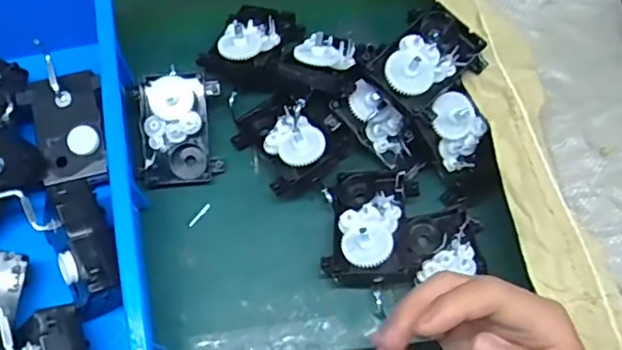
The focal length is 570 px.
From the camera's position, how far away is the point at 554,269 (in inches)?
17.92

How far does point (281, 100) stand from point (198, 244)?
16.3 centimetres

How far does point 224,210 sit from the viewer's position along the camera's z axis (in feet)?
1.734

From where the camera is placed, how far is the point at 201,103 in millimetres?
529

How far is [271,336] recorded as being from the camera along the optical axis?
0.488 meters

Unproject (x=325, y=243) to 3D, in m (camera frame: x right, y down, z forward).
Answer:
(0.013, 0.061, 0.514)

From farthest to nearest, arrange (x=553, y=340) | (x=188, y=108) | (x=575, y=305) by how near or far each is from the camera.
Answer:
1. (x=188, y=108)
2. (x=575, y=305)
3. (x=553, y=340)

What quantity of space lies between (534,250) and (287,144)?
0.717 ft

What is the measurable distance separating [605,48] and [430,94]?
295 mm

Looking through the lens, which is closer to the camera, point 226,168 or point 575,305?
point 575,305

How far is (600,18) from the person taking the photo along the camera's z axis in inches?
25.43

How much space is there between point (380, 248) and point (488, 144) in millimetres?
134

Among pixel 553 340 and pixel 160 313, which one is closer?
pixel 553 340

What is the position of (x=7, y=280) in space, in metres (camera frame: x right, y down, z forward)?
(-0.248, 0.086, 0.455)

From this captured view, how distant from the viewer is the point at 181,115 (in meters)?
0.515

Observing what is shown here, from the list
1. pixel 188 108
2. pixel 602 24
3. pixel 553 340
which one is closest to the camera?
pixel 553 340

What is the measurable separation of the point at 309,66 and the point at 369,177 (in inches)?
4.46

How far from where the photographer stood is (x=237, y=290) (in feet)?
1.649

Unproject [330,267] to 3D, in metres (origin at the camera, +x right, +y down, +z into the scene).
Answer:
(0.017, 0.079, 0.487)

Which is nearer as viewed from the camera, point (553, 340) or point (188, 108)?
point (553, 340)

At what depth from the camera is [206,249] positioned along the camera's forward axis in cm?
51.6

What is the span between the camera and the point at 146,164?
1.728 ft

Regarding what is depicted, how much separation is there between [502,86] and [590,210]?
14.9cm
